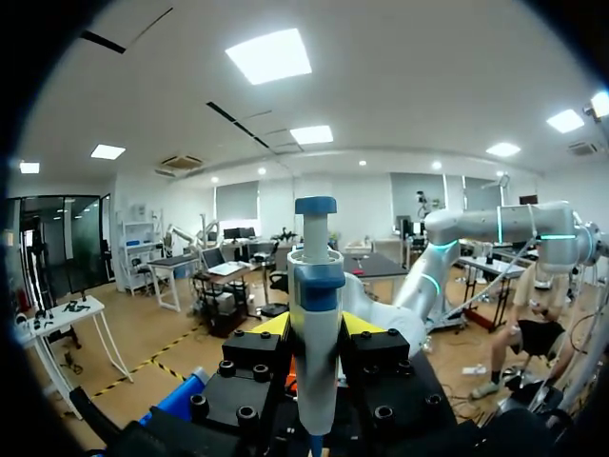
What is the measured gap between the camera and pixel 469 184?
4534mm

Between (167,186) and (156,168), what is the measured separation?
39.05 inches

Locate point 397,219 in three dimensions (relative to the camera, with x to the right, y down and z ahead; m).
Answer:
(2.199, -0.497, 5.041)

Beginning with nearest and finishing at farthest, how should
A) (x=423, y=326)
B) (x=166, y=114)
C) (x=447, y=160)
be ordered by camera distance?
1. (x=423, y=326)
2. (x=166, y=114)
3. (x=447, y=160)

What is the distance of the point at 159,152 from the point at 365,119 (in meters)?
3.379

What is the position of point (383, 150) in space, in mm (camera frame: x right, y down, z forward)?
(1283, -1633, 3380)

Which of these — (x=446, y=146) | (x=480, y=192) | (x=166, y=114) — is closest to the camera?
(x=166, y=114)

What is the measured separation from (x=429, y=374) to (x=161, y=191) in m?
5.630

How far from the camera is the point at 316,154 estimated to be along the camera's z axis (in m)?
3.633

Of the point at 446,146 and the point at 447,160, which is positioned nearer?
the point at 446,146

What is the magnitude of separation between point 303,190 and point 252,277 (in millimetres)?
2589

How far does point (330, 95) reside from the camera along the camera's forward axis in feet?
5.919

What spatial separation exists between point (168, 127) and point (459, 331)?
4.347m

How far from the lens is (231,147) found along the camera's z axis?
120.18 inches

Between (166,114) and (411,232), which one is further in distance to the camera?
(411,232)

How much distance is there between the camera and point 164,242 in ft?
7.608

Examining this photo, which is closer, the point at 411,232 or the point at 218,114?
the point at 218,114

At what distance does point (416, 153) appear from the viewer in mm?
3302

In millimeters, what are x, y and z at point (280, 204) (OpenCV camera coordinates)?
(-937, -932, 5450)

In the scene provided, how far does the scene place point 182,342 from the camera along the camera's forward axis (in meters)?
1.694

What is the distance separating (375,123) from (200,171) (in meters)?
3.820

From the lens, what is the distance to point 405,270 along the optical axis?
1.821 m

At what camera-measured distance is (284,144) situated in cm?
325.3
